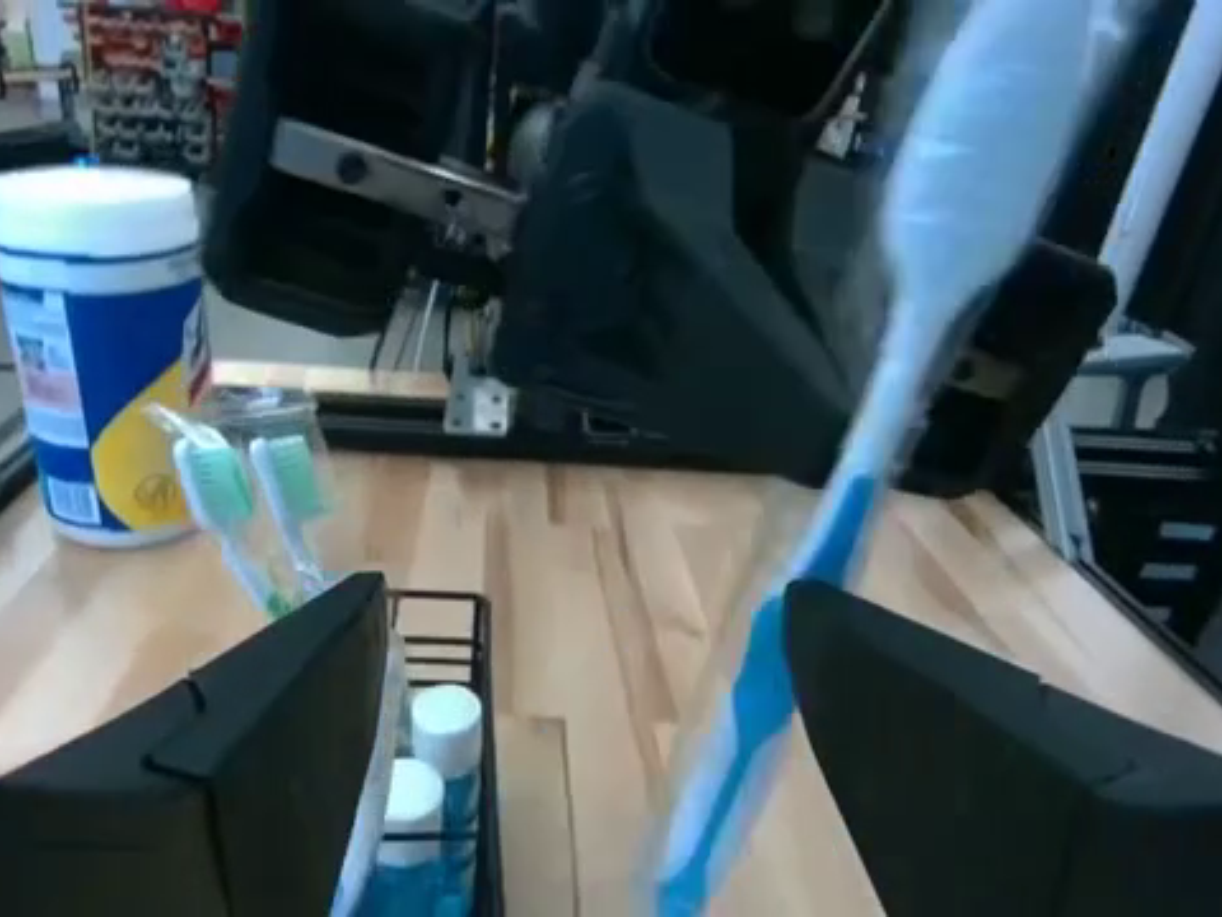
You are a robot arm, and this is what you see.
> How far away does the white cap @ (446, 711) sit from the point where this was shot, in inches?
Maybe 13.6 in.
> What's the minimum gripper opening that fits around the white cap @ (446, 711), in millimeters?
About 27 mm.
